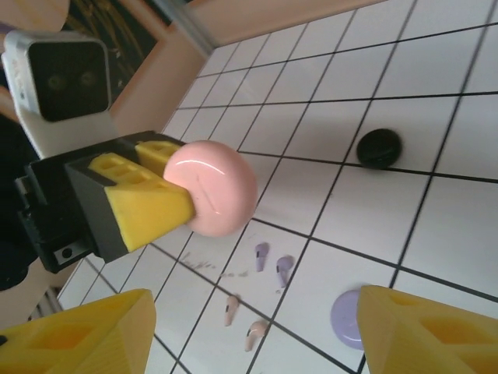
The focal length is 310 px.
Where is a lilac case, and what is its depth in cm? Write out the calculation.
Position in the image: (348, 319)
Opposite edges: (344, 293), (347, 345)
Span in pixels = √((347 − 344)² + (345 − 293)²) = 52 px
True span ≈ 4.3 cm
Distance from the camera = focal length × true span / span in pixels = 310 × 4.3 / 52 = 25.6 cm
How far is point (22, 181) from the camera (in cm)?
16.6
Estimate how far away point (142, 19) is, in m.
0.739
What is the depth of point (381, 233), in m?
0.305
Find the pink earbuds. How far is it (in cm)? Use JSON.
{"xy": [231, 308], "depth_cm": 36.2}
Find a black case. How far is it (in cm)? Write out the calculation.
Position in the image: (379, 147)
Opposite edges: (356, 149), (402, 149)
Span in pixels = 402 − 356 = 46 px
True span ≈ 4.8 cm
Distance from the camera = focal length × true span / span in pixels = 310 × 4.8 / 46 = 32.3 cm
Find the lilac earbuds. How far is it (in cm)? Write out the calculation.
Position in the image: (261, 254)
Opposite edges: (262, 243), (262, 270)
Span in pixels = 270 − 243 = 27 px
True span ≈ 3.3 cm
Distance from the camera = focal length × true span / span in pixels = 310 × 3.3 / 27 = 37.9 cm
